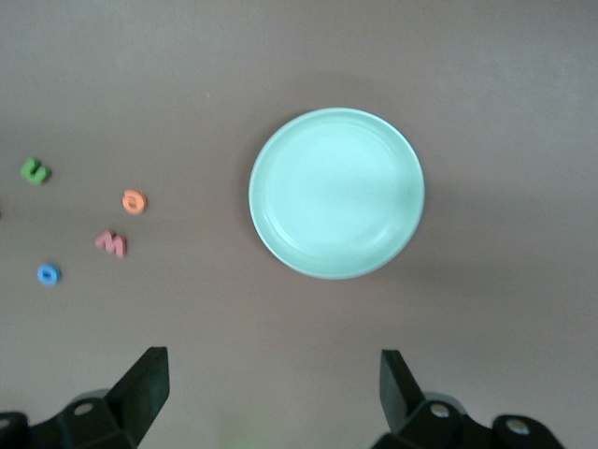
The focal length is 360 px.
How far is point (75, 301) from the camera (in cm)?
48.3
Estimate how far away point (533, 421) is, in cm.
9.7
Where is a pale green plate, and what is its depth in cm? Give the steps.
Position in the image: (336, 192)
Edge pixels: (249, 193), (424, 193)
Size in pixels = 424 − 249 = 175 px
Physical size ≈ 19.8 cm
Depth = focal length × physical size / size in pixels = 360 × 19.8 / 175 = 40.7 cm
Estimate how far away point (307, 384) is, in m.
0.531
